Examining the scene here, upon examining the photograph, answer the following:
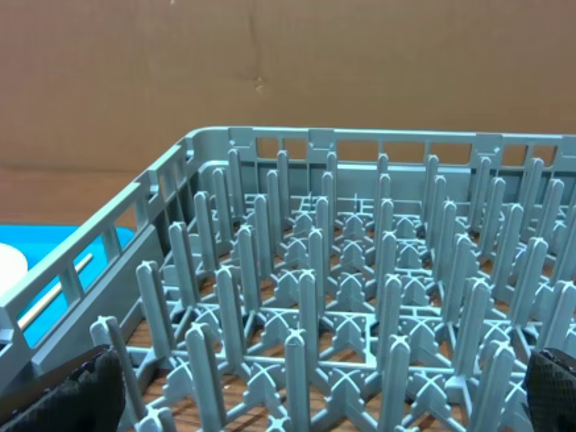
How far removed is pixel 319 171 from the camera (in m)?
0.51

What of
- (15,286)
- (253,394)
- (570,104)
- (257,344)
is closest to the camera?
(15,286)

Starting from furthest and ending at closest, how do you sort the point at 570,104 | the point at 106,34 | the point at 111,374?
the point at 106,34
the point at 570,104
the point at 111,374

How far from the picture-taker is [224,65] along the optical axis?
57.0cm

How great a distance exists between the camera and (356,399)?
0.837ft

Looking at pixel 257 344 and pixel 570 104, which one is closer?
pixel 257 344

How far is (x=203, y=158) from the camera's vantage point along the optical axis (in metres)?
0.51

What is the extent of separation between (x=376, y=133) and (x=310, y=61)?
0.15m

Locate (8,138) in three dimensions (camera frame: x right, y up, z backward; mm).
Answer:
(-421, 117, -681)

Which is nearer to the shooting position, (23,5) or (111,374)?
(111,374)

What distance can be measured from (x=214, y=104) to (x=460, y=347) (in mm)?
459

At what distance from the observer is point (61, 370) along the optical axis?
8.2 cm

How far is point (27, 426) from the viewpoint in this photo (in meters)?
0.07

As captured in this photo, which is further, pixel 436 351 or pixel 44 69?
pixel 44 69

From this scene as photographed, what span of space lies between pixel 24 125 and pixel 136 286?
0.45m

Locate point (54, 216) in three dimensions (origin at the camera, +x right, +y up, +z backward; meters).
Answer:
(-0.287, -0.001, -0.552)

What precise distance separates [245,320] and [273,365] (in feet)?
0.23

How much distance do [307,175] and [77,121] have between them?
369 mm

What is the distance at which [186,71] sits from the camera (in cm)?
58.3

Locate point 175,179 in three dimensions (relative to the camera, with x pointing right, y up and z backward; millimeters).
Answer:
(-115, 38, -455)

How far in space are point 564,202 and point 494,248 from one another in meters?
0.12

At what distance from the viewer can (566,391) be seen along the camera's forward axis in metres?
0.08

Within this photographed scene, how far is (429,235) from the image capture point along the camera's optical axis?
16.87 inches
